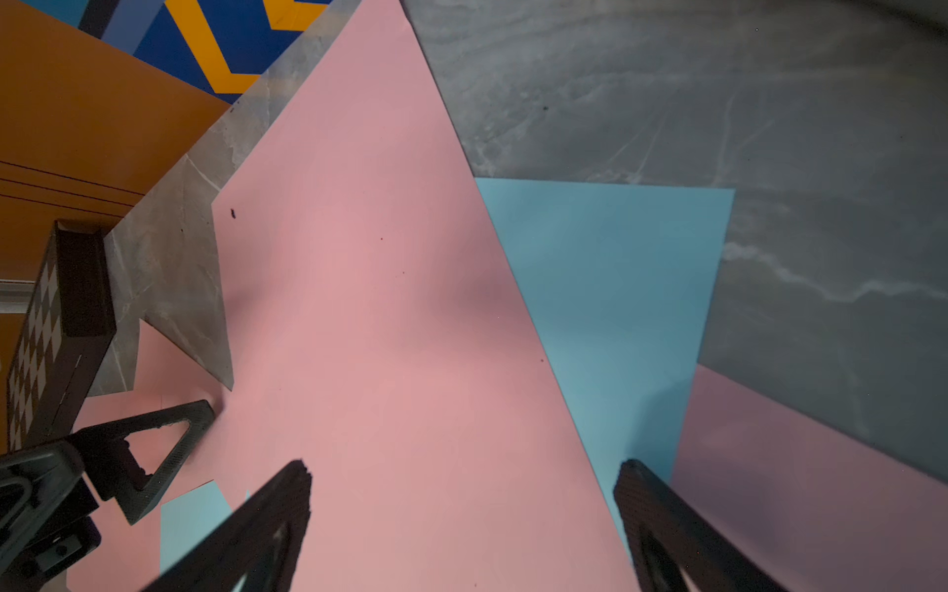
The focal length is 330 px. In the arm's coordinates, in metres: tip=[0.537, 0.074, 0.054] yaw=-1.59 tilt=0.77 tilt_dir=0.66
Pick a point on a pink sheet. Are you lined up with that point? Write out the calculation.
Pink sheet: pixel (837, 519)
Where the gripper would land if lowered vertically: (515, 443)
Gap right in the image ≈ 0.084 m
Gap up in the image ≈ -0.002 m
Image right, in the arm's axes = (cos(yaw), sin(yaw)) = (cos(-1.59), sin(-1.59)) = (-0.019, -1.000)
Image up, in the arm's axes = (-sin(yaw), cos(yaw)) = (1.000, -0.019)
Move = gap right × image right + gap up × image up = 0.084 × (-0.019, -1.000) + (-0.002) × (1.000, -0.019) = (-0.004, -0.084) m
Target = tip + move = (0.537, 0.074) + (-0.004, -0.084) = (0.533, -0.010) m
Distance to move = √((-0.004)² + (-0.084)²) = 0.084 m
Lined up (within 0.02 m)? 0.084 ≥ 0.02, so no
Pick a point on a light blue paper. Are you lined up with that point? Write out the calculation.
Light blue paper: pixel (613, 251)
Where the gripper would land if lowered vertically: (515, 443)
Gap right in the image ≈ 0.037 m
Gap up in the image ≈ 0.065 m
Image right, in the arm's axes = (cos(yaw), sin(yaw)) = (cos(-1.59), sin(-1.59)) = (-0.019, -1.000)
Image up, in the arm's axes = (-sin(yaw), cos(yaw)) = (1.000, -0.019)
Move = gap right × image right + gap up × image up = 0.037 × (-0.019, -1.000) + 0.065 × (1.000, -0.019) = (0.064, -0.038) m
Target = tip + move = (0.537, 0.074) + (0.064, -0.038) = (0.601, 0.036) m
Distance to move = √(0.064² + (-0.038)²) = 0.074 m
Lined up (within 0.02 m)? 0.074 ≥ 0.02, so no
